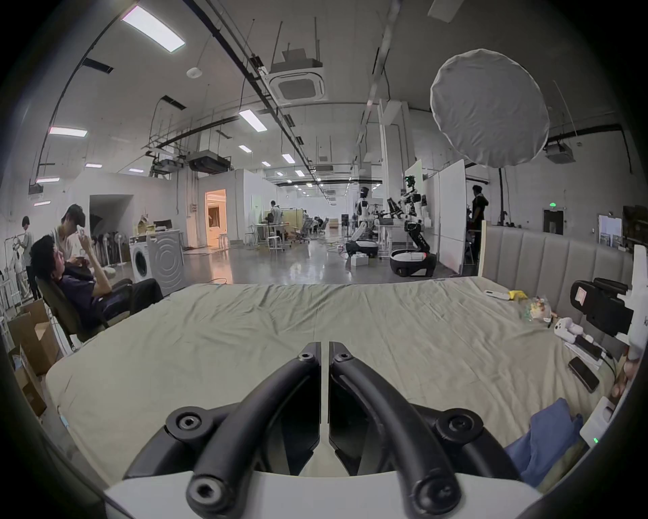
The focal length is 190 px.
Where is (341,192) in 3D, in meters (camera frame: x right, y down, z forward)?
(0.649, -2.561, 6.990)

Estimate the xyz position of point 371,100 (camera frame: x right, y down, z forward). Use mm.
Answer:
(1278, -4301, 3906)

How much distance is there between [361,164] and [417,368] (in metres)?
7.745

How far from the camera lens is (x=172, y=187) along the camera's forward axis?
556.9 cm

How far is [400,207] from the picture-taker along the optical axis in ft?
8.590

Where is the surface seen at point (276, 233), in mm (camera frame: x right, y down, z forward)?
(-1445, -803, 5639)

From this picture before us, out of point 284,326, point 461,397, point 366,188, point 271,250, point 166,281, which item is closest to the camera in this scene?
point 461,397

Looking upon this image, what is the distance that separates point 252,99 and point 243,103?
311 millimetres

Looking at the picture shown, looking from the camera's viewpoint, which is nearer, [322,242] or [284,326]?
[284,326]

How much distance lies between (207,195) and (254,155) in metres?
2.495

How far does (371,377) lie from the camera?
0.227 feet

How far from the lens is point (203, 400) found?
295 mm

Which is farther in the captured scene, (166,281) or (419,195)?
(419,195)

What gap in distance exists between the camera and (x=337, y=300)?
868 millimetres

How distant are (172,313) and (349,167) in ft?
25.861

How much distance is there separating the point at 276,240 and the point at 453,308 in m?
5.062

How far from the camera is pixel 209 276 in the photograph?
3372mm

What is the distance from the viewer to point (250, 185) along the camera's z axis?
22.126 ft

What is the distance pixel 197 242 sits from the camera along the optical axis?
6.559 m

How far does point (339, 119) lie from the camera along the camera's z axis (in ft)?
18.623

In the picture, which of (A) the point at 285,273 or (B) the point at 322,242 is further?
(B) the point at 322,242

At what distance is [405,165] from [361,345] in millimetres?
6348

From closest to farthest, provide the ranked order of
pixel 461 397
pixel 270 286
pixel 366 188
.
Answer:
pixel 461 397 < pixel 270 286 < pixel 366 188
